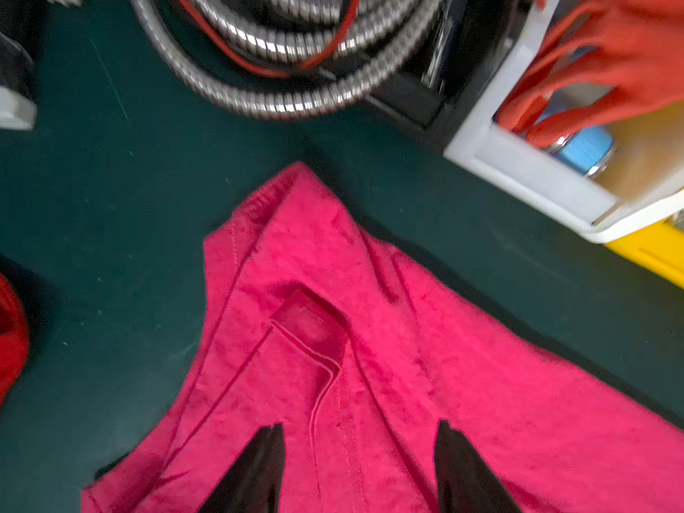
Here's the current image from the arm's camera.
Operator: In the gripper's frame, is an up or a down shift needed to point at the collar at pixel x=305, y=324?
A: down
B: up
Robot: A
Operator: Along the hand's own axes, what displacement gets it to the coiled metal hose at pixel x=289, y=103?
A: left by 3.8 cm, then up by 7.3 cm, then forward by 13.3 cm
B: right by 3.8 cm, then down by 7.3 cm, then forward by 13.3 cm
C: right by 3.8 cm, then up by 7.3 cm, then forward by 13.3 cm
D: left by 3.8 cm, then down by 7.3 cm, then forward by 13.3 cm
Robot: A
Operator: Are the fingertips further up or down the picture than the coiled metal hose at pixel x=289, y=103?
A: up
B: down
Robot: B
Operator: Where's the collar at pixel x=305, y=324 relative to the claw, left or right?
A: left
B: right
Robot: A
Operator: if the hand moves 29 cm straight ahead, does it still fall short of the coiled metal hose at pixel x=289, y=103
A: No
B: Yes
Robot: A
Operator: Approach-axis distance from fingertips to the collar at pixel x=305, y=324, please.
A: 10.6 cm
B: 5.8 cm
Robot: A
